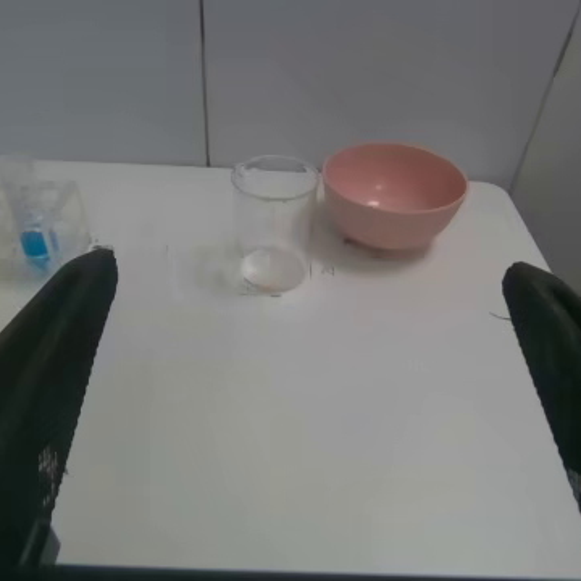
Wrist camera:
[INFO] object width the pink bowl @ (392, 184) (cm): 14.3
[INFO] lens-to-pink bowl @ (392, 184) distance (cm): 60.3
